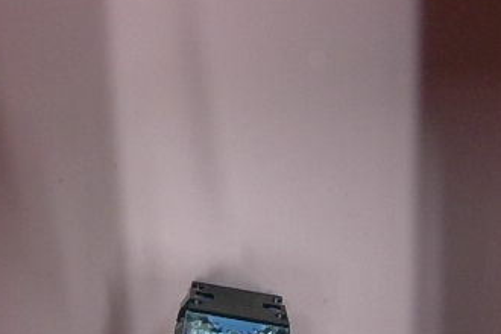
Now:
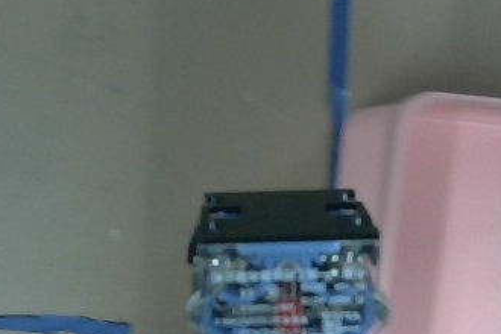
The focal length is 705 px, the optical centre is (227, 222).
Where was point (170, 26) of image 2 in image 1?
out of view
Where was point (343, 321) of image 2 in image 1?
moved
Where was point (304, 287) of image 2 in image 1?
moved
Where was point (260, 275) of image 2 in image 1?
moved
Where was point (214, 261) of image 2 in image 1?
moved
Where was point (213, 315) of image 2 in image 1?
moved
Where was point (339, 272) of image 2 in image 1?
moved
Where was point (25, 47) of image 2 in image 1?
out of view
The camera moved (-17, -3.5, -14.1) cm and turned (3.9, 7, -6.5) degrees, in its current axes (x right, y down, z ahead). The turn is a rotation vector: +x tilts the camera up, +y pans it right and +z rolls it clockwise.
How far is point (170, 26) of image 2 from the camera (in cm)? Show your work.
Same point in image 1: out of view, so can't triangulate
Depth by eye ≈ 33.0 cm
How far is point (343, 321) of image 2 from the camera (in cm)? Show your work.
Same point in image 1: it moved, so can't triangulate
Depth by eye ≈ 12.0 cm
